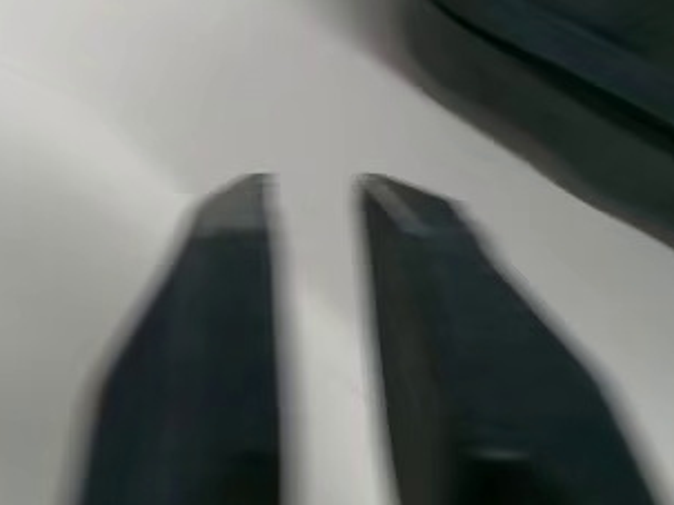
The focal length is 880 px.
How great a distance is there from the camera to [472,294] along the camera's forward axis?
0.245ft

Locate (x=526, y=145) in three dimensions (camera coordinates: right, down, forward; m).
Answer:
(0.043, -0.025, 0.206)

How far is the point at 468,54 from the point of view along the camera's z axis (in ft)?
0.655

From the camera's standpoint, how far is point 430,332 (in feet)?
0.232

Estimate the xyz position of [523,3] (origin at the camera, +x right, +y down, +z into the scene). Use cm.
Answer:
(3.9, -5.2, 18.3)

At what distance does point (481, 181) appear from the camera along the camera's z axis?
7.95 inches

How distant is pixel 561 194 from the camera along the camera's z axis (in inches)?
7.91

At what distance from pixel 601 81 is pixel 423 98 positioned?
0.043 metres

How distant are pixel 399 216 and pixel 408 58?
0.138 metres

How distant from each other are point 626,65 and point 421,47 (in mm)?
51

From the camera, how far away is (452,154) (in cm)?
20.5

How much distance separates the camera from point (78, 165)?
197mm

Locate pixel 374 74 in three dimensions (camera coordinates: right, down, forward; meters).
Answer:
(0.009, -0.043, 0.212)

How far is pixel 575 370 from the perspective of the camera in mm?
71

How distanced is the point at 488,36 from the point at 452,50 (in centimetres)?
1.0

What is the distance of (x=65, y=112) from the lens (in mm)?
202
